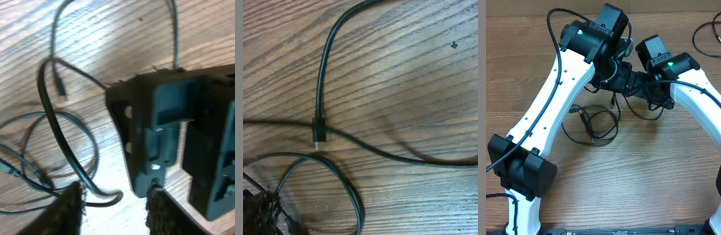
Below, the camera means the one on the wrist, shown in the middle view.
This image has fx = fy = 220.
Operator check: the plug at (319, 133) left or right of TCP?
left
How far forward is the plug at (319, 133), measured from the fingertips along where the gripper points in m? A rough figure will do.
about 0.12 meters
